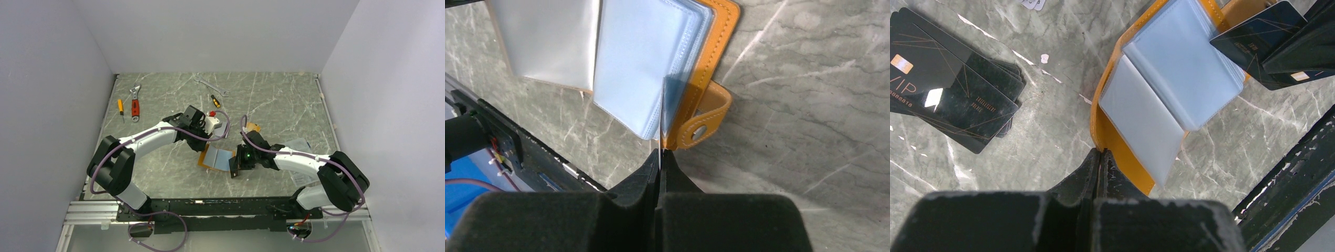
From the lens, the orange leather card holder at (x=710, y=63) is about 13 cm away.
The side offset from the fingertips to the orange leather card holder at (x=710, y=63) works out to 3 cm right.
